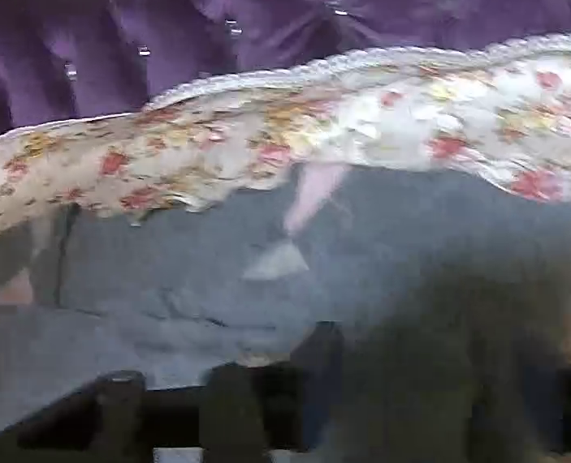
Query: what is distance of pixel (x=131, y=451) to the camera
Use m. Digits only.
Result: 0.076
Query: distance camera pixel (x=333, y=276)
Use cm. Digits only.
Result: 25.5
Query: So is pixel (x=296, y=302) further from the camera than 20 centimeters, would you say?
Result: yep
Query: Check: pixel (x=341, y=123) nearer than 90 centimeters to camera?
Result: yep
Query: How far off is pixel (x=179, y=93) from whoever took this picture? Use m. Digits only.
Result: 0.513
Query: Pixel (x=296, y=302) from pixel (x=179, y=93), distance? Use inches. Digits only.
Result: 12.5
